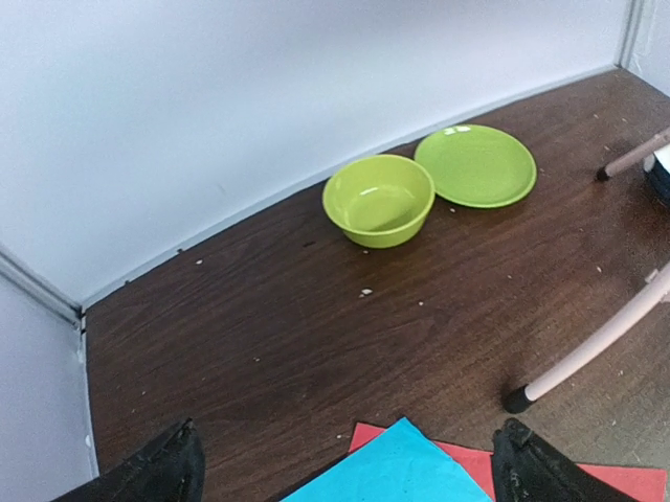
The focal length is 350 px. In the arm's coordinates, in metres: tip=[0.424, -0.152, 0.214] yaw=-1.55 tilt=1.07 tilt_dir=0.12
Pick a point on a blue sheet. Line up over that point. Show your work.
Blue sheet: pixel (399, 465)
Spot straight below the gripper: (392, 471)
Offset right in the image: about 0.006 m
Offset up in the image: about 0.005 m
Image right, in the arm's axes = (cos(yaw), sin(yaw)) = (cos(-1.55), sin(-1.55)) = (0.021, -1.000)
Image up, in the arm's axes = (-sin(yaw), cos(yaw)) = (1.000, 0.021)
Move = offset right * image right + offset up * image up = 0.006 * (0.021, -1.000) + 0.005 * (1.000, 0.021) = (0.005, -0.006) m
Goal = tip + move = (0.424, -0.152) + (0.005, -0.006) = (0.429, -0.158) m
Distance to move = sqrt(0.005^2 + (-0.006)^2) = 0.008 m
Lined up to begin with (within 0.02 m)? 0.008 < 0.02, so yes
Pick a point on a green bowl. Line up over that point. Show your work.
Green bowl: pixel (378, 199)
Spot straight below the gripper: (392, 471)
Offset right in the image: about 0.004 m
Offset up in the image: about 0.278 m
Image right, in the arm's axes = (cos(yaw), sin(yaw)) = (cos(-1.55), sin(-1.55)) = (0.021, -1.000)
Image up, in the arm's axes = (-sin(yaw), cos(yaw)) = (1.000, 0.021)
Move = offset right * image right + offset up * image up = 0.004 * (0.021, -1.000) + 0.278 * (1.000, 0.021) = (0.278, 0.002) m
Goal = tip + move = (0.424, -0.152) + (0.278, 0.002) = (0.702, -0.150) m
Distance to move = sqrt(0.278^2 + 0.002^2) = 0.278 m
Lined up to begin with (within 0.02 m)? 0.278 >= 0.02, so no
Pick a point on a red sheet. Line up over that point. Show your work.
Red sheet: pixel (475, 462)
Spot straight below the gripper: (392, 471)
Offset right in the image: about 0.068 m
Offset up in the image: about 0.001 m
Image right, in the arm's axes = (cos(yaw), sin(yaw)) = (cos(-1.55), sin(-1.55)) = (0.021, -1.000)
Image up, in the arm's axes = (-sin(yaw), cos(yaw)) = (1.000, 0.021)
Move = offset right * image right + offset up * image up = 0.068 * (0.021, -1.000) + 0.001 * (1.000, 0.021) = (0.002, -0.068) m
Goal = tip + move = (0.424, -0.152) + (0.002, -0.068) = (0.426, -0.220) m
Distance to move = sqrt(0.002^2 + (-0.068)^2) = 0.068 m
Lined up to begin with (within 0.02 m)? 0.068 >= 0.02, so no
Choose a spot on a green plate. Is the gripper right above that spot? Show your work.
Green plate: pixel (479, 167)
Spot straight below the gripper: (392, 471)
Offset right in the image: about 0.135 m
Offset up in the image: about 0.325 m
Image right, in the arm's axes = (cos(yaw), sin(yaw)) = (cos(-1.55), sin(-1.55)) = (0.021, -1.000)
Image up, in the arm's axes = (-sin(yaw), cos(yaw)) = (1.000, 0.021)
Move = offset right * image right + offset up * image up = 0.135 * (0.021, -1.000) + 0.325 * (1.000, 0.021) = (0.328, -0.128) m
Goal = tip + move = (0.424, -0.152) + (0.328, -0.128) = (0.752, -0.280) m
Distance to move = sqrt(0.328^2 + (-0.128)^2) = 0.352 m
Lined up (within 0.02 m)? 0.352 >= 0.02, so no
